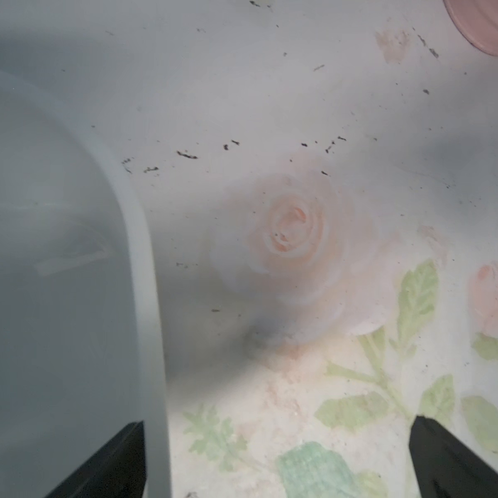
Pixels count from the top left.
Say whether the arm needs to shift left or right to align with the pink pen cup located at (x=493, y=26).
right

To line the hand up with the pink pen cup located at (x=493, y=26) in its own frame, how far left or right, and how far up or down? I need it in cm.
15.3 cm right, then 14.1 cm up

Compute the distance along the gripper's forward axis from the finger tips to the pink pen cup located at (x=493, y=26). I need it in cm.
18.8 cm

